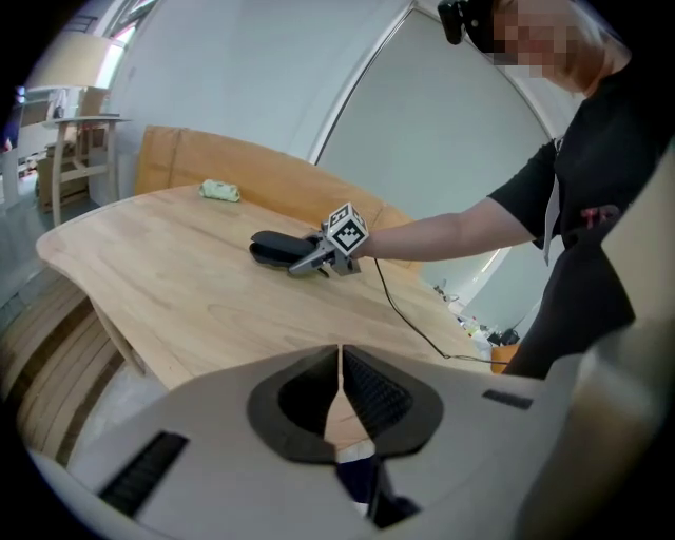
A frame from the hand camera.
What's the depth of the spot at (275, 248) in this frame? Reply in plain English.
Answer:
I'd estimate 34.7 centimeters.
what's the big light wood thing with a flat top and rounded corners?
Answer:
a wooden table
How far from the camera would you say point (245, 305) is? Reply in plain English.
Answer:
Roughly 26.4 centimeters from the viewpoint.
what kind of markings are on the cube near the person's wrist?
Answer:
it has black and white blocky square patterns, like tracking markers.
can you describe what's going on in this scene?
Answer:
a person in a dark short-sleeved top is reaching over a wooden table with a gripper device that has a patterned cube on it. there's a small pale green item on the table and a tan seat back behind it. another gripper's dark jaws show up close at the bottom of the view.
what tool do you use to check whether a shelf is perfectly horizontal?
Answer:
a spirit level
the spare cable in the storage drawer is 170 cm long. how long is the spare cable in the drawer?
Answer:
the spare cable is 170 cm long.
